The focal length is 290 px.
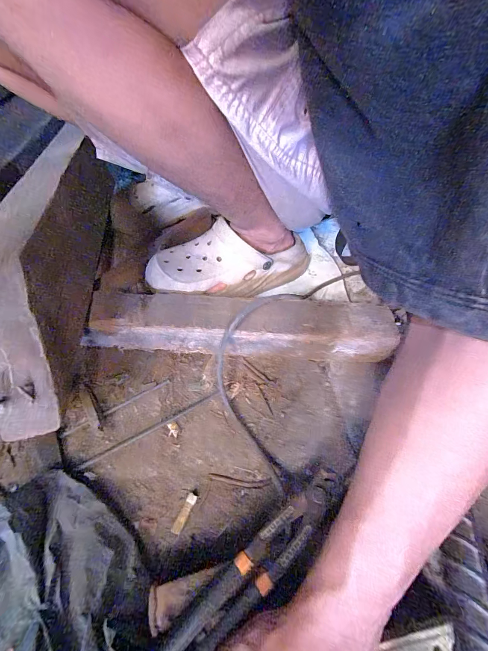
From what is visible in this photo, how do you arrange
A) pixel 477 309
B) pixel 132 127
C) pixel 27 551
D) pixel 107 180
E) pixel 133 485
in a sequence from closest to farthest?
pixel 477 309 → pixel 132 127 → pixel 27 551 → pixel 133 485 → pixel 107 180

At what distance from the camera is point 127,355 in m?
0.43

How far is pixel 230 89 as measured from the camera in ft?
0.69

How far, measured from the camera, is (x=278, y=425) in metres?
0.35

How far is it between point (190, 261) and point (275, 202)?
0.541 feet

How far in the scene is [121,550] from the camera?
26.4 centimetres

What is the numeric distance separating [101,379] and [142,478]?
0.15m

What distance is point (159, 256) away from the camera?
0.46 meters

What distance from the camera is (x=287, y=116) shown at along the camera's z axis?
0.817ft

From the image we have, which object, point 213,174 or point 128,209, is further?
point 128,209

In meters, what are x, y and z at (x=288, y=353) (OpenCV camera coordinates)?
(0.062, 0.039, 0.407)

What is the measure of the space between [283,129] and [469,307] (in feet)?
0.69

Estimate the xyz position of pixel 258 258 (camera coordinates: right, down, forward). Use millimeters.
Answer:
(23, -106, 465)

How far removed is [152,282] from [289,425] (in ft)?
0.95

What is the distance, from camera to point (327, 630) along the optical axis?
17.8 cm

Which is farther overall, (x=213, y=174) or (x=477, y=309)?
(x=213, y=174)

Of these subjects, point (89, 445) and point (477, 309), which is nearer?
point (477, 309)

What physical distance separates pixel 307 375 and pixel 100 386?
284 mm

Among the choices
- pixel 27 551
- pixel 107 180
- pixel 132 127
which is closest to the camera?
pixel 132 127

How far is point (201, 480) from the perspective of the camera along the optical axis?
0.32 meters

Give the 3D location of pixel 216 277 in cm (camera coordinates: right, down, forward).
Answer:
(-4.2, -7.4, 45.2)

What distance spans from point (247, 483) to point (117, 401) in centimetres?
19.5

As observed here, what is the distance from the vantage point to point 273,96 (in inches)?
9.09
